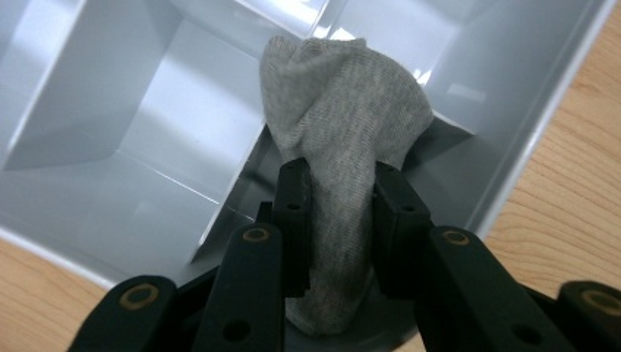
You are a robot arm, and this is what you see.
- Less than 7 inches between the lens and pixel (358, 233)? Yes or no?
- Yes
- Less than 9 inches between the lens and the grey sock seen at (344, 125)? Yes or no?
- Yes
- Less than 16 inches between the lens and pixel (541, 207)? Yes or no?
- Yes
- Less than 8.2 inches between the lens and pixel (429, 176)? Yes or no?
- Yes
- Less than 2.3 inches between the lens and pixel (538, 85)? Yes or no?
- No
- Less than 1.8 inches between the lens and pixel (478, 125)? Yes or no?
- No
